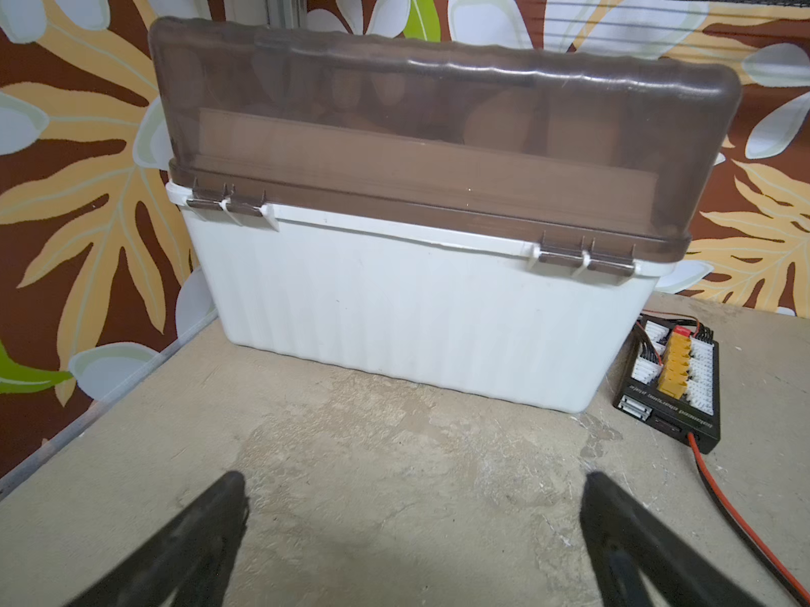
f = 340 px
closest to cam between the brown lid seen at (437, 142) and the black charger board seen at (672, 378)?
the brown lid

